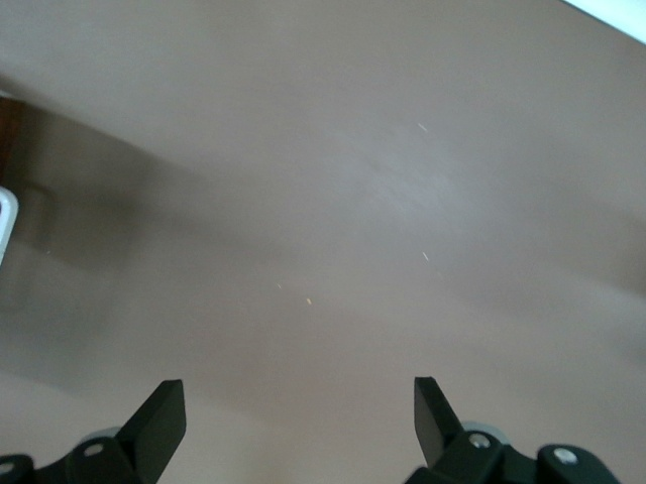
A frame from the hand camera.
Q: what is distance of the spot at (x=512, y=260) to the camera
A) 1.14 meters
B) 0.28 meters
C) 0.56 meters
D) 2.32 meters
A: C) 0.56 meters
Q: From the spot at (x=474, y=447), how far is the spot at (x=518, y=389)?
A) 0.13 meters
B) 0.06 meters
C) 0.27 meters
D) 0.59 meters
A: D) 0.59 meters
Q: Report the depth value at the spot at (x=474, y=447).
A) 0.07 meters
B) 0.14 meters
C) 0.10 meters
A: C) 0.10 meters
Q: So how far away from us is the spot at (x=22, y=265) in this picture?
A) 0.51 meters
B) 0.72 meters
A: A) 0.51 meters
